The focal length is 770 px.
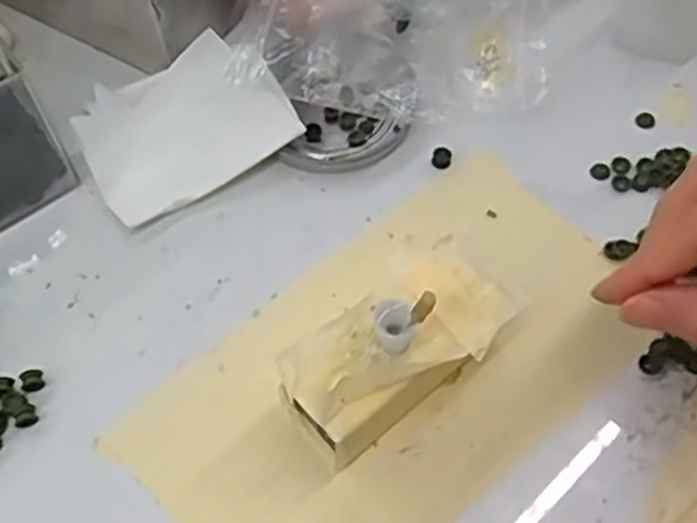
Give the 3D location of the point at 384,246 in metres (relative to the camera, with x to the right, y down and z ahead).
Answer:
(0.015, -0.006, 0.322)

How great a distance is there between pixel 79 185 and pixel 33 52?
3.66 inches

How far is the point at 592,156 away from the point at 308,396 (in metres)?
0.176

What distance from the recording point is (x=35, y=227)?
13.05 inches

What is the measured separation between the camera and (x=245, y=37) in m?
0.348

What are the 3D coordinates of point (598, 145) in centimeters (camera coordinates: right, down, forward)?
(11.1, -5.2, 34.4)

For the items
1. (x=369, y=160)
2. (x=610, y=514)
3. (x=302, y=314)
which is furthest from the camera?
(x=369, y=160)

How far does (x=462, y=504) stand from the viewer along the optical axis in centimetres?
26.9

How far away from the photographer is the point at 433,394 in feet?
0.944

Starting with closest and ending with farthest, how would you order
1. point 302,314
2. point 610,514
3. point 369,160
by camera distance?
point 610,514
point 302,314
point 369,160

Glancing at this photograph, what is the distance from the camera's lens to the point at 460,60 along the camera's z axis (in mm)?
369

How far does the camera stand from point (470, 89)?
0.356 m

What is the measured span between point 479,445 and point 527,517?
2.9cm

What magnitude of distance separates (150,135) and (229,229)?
59 millimetres

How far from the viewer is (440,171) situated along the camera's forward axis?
0.336 m

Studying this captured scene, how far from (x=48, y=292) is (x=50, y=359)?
3.2 centimetres

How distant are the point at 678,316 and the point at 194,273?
0.604 feet

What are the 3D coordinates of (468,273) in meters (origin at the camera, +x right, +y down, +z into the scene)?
(0.043, 0.004, 0.276)

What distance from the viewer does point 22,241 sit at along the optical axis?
32.8 cm

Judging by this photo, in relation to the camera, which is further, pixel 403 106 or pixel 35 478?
pixel 403 106

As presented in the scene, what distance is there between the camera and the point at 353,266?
31.7 centimetres

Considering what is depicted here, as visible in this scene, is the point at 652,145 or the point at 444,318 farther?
the point at 652,145

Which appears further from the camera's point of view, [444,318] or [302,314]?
[302,314]
